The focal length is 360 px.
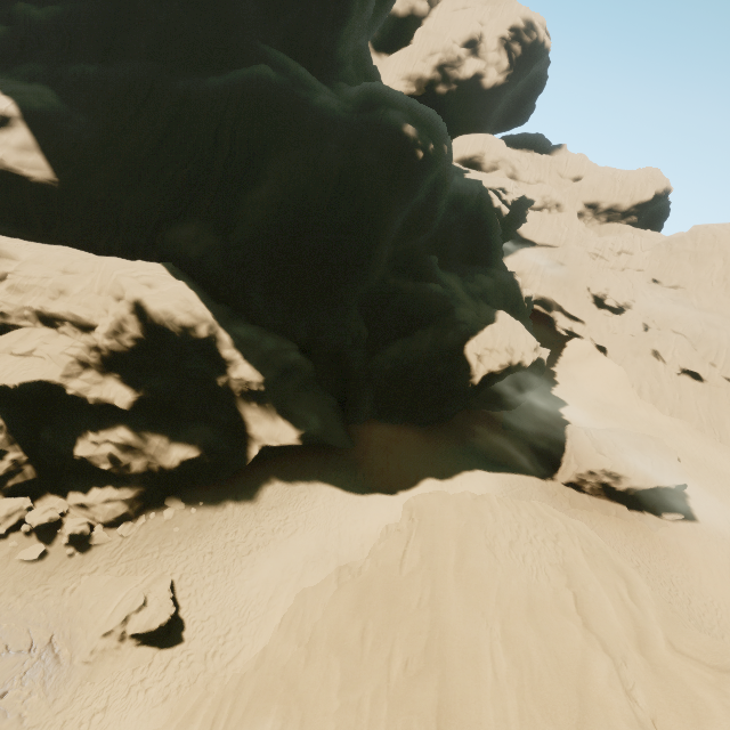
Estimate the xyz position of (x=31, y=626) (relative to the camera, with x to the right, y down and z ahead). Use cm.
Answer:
(-1471, 1154, 1609)

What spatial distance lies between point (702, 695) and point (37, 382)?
28582mm

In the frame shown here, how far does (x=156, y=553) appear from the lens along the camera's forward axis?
800 inches

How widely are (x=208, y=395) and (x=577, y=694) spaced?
23.2m

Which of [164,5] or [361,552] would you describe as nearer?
[361,552]

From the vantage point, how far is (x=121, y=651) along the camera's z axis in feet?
53.2

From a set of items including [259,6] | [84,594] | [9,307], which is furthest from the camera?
[259,6]

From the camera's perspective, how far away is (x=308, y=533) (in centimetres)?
2444

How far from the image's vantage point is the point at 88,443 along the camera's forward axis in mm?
20250

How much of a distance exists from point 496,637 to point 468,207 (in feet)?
147

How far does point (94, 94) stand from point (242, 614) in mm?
39125

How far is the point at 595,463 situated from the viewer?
33.0 metres

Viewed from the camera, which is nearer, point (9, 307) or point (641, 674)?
point (641, 674)

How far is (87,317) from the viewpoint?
2112 centimetres

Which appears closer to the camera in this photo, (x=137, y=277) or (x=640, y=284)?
(x=137, y=277)

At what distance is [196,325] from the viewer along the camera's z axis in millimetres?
24672

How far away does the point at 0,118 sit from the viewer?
25.5 m

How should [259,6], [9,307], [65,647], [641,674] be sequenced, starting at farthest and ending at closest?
[259,6] > [9,307] > [65,647] > [641,674]

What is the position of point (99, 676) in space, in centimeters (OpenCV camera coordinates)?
(-1120, 1317, 1541)

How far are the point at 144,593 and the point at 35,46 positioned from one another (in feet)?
138

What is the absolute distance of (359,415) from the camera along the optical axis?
111 ft

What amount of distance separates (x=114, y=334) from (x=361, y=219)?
19827 mm

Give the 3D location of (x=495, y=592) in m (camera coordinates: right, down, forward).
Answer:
(4.44, 7.74, 12.41)
